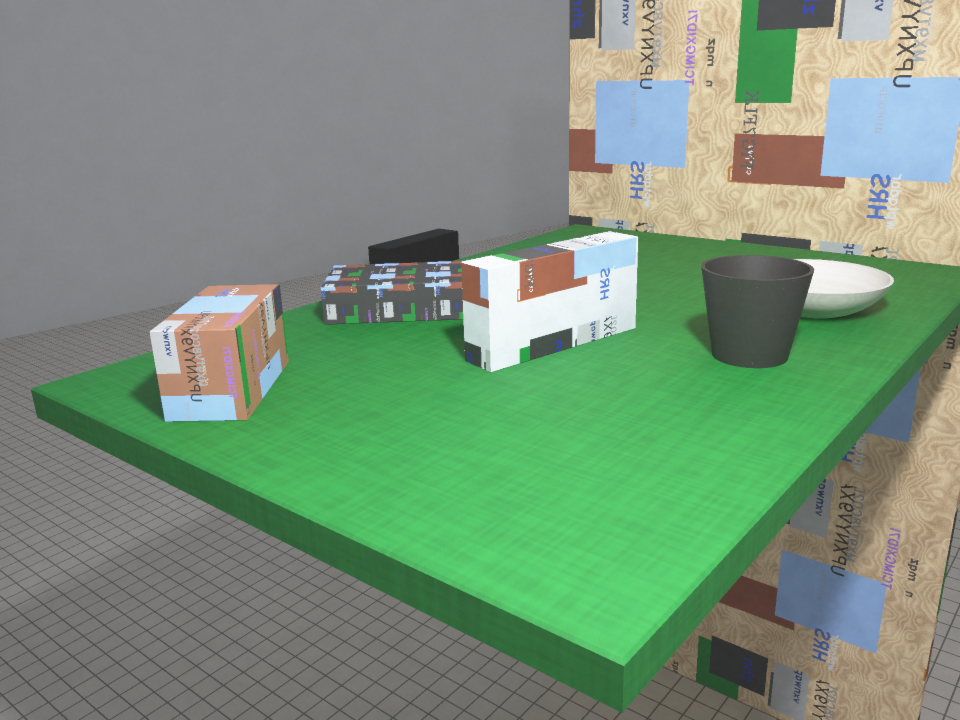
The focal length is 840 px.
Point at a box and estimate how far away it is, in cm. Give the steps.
Position in the image: (548, 298)
Endpoints: (540, 246), (562, 350)
Span in pixels = sqrt((562 - 540)**2 + (350 - 246)**2) = 106 px
Actual span ~ 9.6 cm
Depth = focal length * actual span / span in pixels = 840 * 9.6 / 106 = 76.1 cm
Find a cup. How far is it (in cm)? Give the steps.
Position in the image: (754, 307)
Endpoints: (707, 311), (801, 311)
Span in pixels = 801 - 707 = 94 px
Actual span ~ 7.4 cm
Depth = focal length * actual span / span in pixels = 840 * 7.4 / 94 = 66.1 cm
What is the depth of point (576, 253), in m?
0.739
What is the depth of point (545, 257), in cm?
71.7
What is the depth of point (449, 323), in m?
0.849
